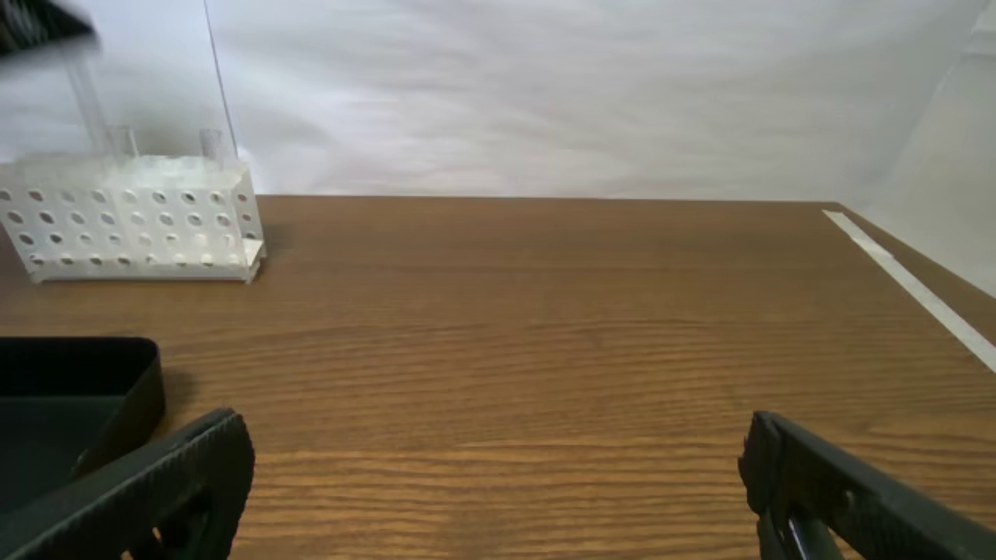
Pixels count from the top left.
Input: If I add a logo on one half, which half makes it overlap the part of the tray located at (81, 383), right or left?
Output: left
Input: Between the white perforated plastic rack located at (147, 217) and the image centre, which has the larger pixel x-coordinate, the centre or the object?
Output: the centre
